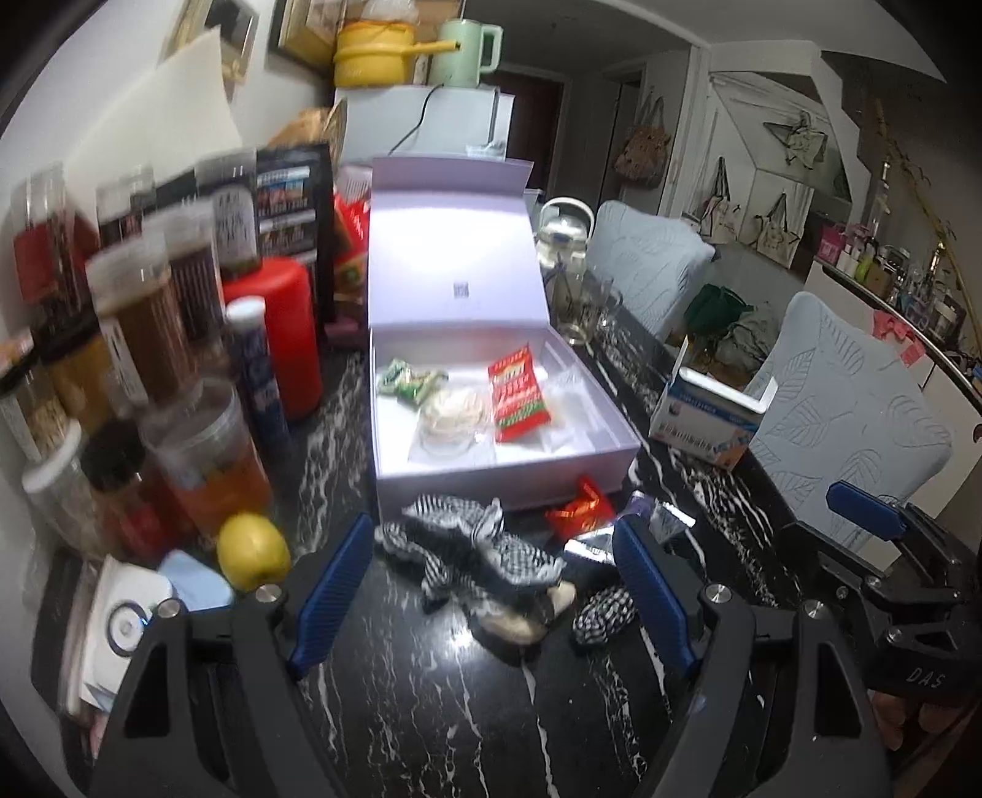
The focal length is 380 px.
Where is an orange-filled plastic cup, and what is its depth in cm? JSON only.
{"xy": [199, 439], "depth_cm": 18.7}
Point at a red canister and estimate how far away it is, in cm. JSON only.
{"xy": [281, 281], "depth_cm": 27.6}
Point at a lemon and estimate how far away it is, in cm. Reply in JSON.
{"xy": [253, 555], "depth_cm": 19.4}
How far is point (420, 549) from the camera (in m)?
0.24
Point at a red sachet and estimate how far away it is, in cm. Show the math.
Pixel: (516, 397)
Endpoints: (492, 400), (538, 386)
Span in the image = sqrt((538 - 492)**2 + (400 - 386)**2) = 48 px
True span ~ 5.1 cm
Distance = focal length * true span / span in the image = 380 * 5.1 / 48 = 40.4 cm
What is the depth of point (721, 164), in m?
1.48
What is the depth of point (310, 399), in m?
0.36
